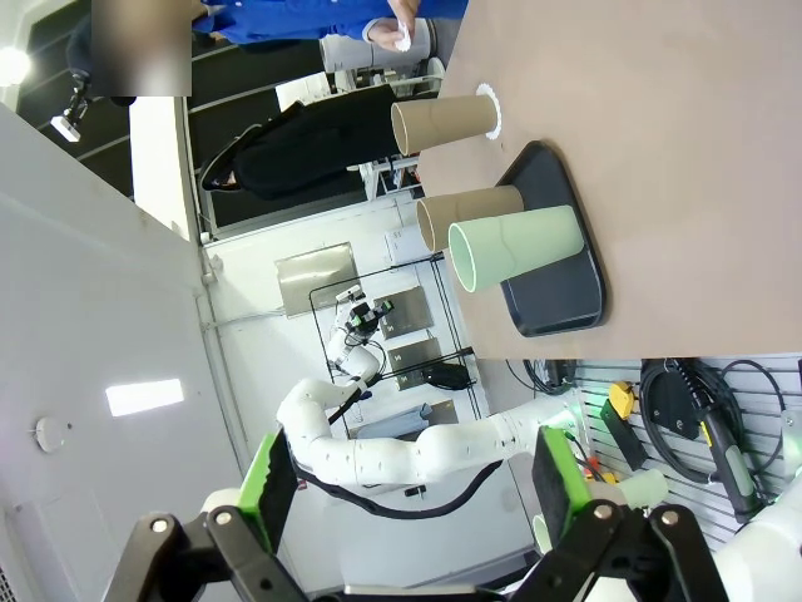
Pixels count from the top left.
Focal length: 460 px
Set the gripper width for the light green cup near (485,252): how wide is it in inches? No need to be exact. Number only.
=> 3
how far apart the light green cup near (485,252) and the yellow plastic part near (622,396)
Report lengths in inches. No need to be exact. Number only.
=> 19
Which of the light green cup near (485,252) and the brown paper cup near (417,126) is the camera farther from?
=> brown paper cup
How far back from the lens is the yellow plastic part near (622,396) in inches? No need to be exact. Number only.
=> 31
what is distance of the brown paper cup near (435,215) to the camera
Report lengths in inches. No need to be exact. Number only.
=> 26
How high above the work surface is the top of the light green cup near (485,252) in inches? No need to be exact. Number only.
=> 6
